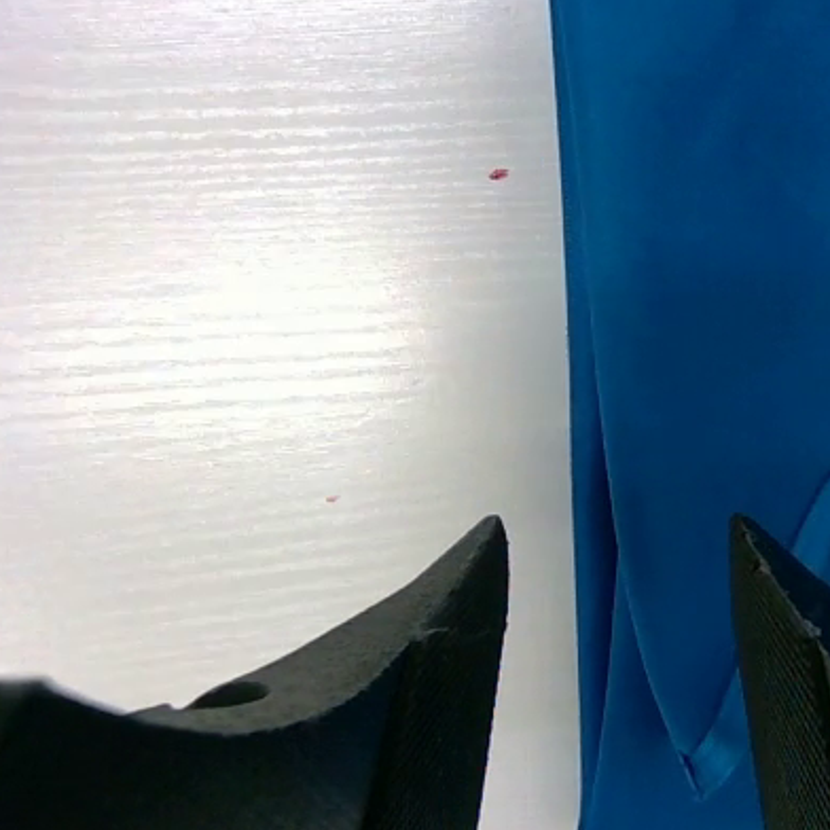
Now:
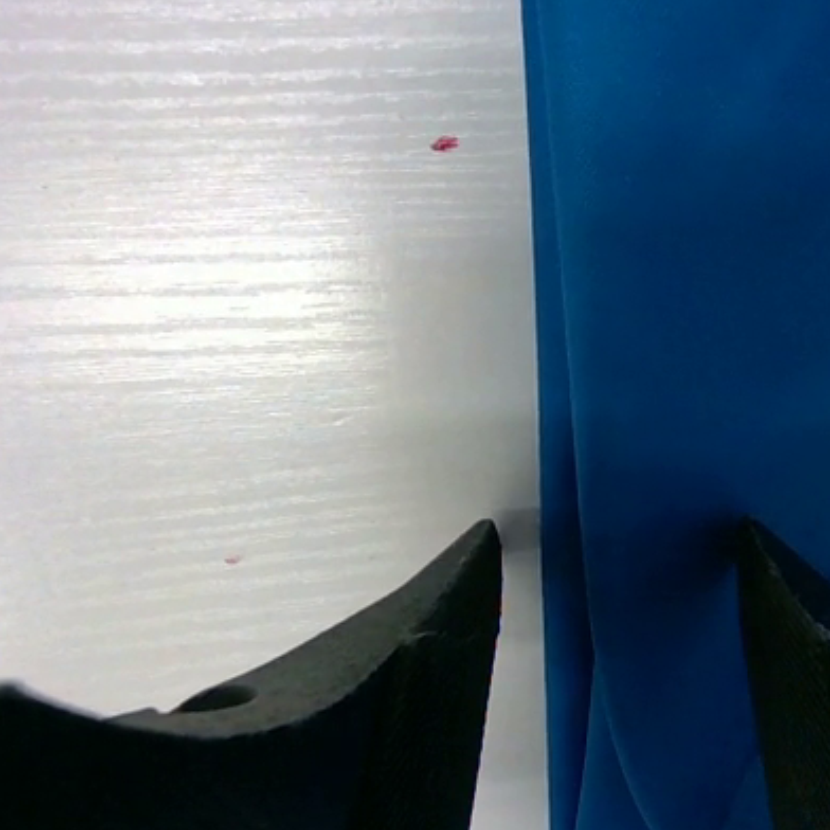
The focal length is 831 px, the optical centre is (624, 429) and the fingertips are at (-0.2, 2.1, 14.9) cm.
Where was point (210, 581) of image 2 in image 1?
[307, 518]
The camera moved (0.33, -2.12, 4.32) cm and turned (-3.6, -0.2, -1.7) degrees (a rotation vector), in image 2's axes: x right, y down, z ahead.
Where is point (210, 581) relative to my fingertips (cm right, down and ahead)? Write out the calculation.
In image 1: (307, 518)
Lens distortion: small
With the camera's turn undone = (307, 518) rotated by (3.6, 0.2, 1.7) degrees = (310, 456)
Shift in y = 456 - 581 = -125 px
Pixels from centre = 456 - 429 = 27 px
Depth = (focal length · move down - pixels from centre · move ahead) / shift = (831 · (-2.12) - 27 · 4.32) / (-125) = (-1761.72 - 116.64) / (-125) = -1878.36 / (-125) = 15.0 cm
Right of the camera = (x - centre x) · depth / focal length = (210 - 624) · 15.0 / 831 = -7.5 cm
Down from the camera = (y - centre y) · depth / focal length = (581 - 429) · 15.0 / 831 = 2.7 cm
From the fingertips = (right, down, depth) - fingertips = (-7.5, 2.7, 15.0) - (-0.2, 2.1, 14.9) = (-7.3, 0.6, 0.1) cm
Between the fingers? no
